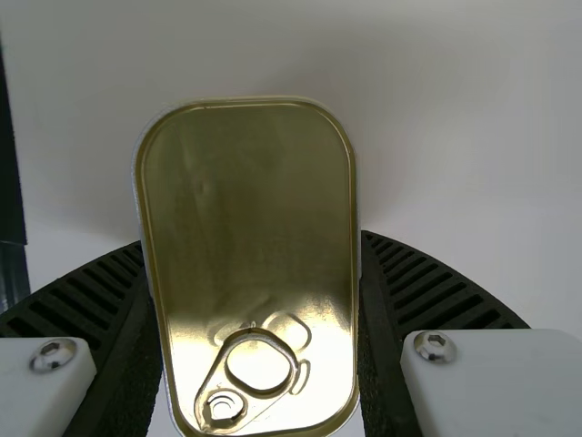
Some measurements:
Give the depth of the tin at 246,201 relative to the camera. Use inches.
3.4in

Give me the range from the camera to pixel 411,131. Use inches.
5.6in

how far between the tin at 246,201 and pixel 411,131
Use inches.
3.4in

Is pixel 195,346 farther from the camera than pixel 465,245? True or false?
false

